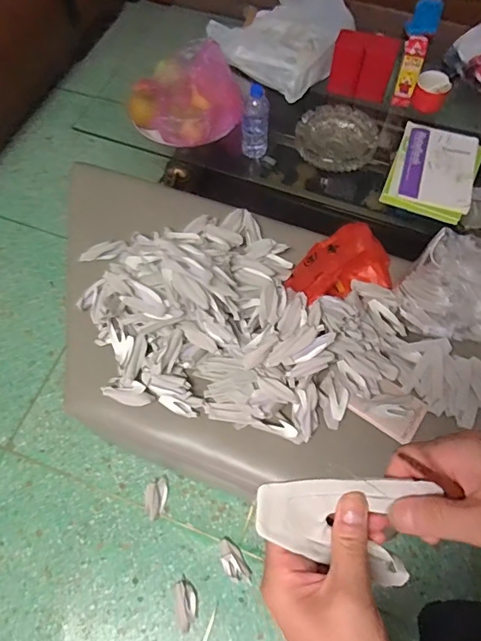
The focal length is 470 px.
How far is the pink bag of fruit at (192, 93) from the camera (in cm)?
129.4
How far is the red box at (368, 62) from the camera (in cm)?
136.0
